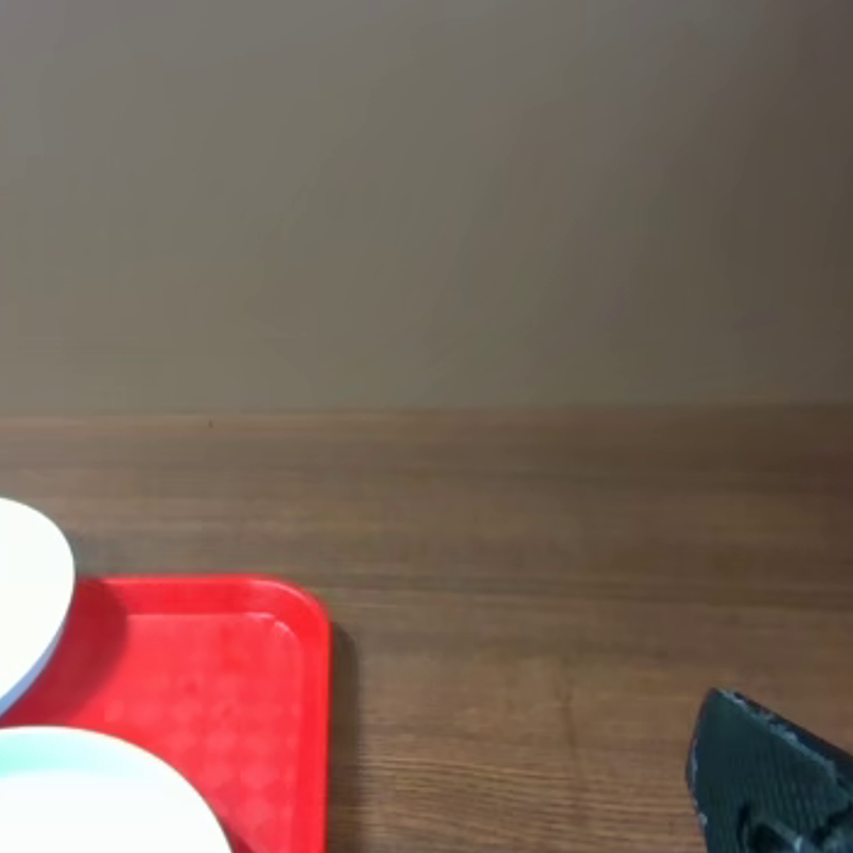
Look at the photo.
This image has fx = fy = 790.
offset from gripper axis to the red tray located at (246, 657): Left by 3 centimetres and down by 18 centimetres.
